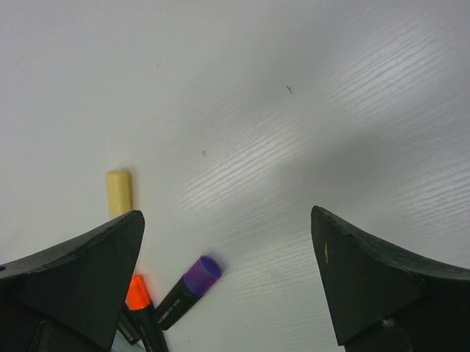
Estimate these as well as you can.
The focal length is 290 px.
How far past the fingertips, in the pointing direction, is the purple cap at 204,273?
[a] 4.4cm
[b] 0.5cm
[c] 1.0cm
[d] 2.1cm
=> d
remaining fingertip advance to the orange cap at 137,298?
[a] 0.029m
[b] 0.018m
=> b
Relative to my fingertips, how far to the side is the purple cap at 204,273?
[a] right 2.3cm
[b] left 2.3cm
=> b
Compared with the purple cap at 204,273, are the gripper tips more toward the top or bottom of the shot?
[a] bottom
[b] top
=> b
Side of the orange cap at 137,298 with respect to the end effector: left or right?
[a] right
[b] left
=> b
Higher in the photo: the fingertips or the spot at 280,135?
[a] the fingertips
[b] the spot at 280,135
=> b
